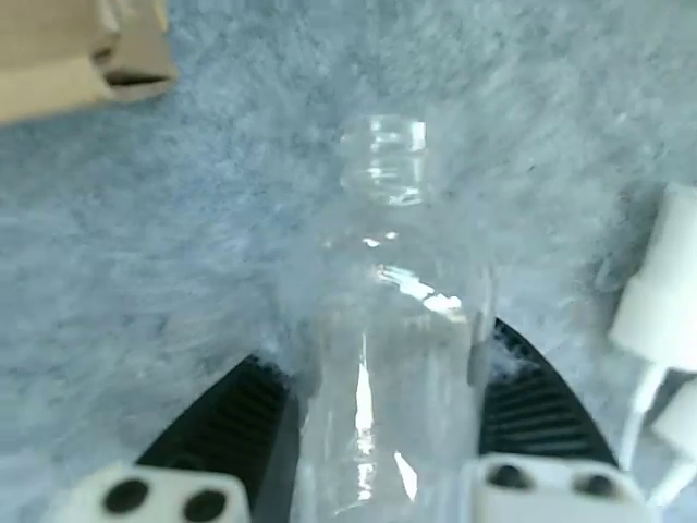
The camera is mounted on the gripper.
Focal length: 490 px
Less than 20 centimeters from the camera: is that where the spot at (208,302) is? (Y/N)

Y

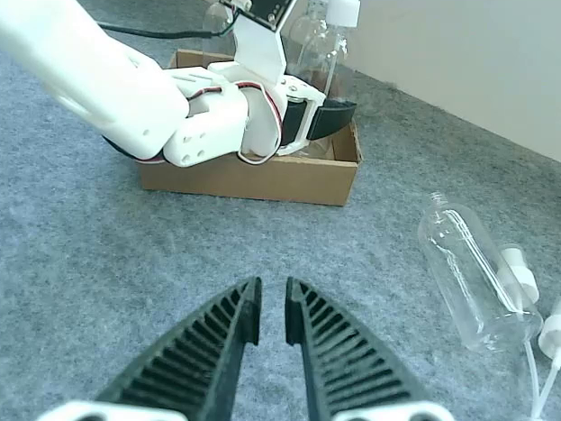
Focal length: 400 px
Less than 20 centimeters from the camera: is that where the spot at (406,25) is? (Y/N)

N

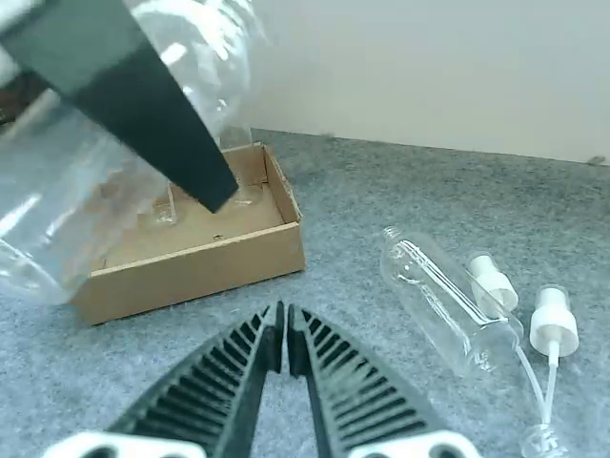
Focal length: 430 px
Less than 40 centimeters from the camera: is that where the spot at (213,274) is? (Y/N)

Y

